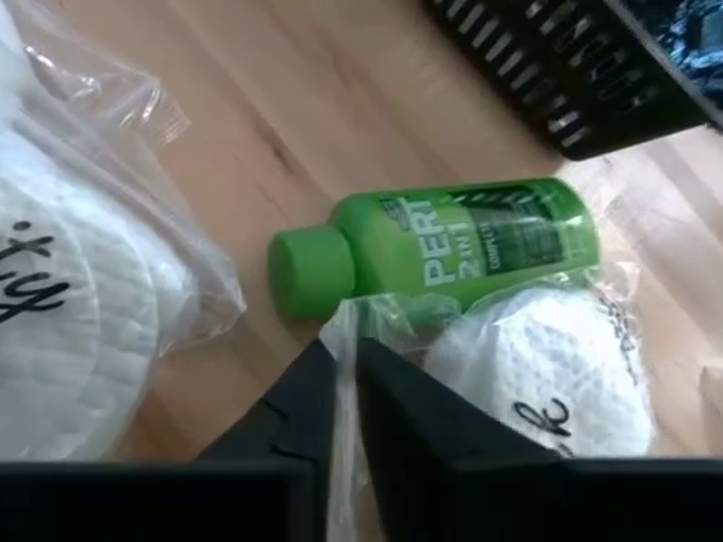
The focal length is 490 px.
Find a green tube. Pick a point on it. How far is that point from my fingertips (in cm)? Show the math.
Where the fingertips would meet: at (352, 355), depth: about 10.9 cm
Green tube: at (461, 241), depth: about 12.6 cm
Forward = object depth - fingertip depth = 12.6 - 10.9 = 1.7 cm
Right of the fingertips: about 3.0 cm
Down from the fingertips: about -2.6 cm
Straight-line distance = sqrt(forward^2 + right^2 + down^2) = sqrt(1.7^2 + 3.0^2 + (-2.6)^2) = 4.3 cm
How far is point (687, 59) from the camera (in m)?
0.15
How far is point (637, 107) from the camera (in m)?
0.15
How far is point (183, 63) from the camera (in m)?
0.15
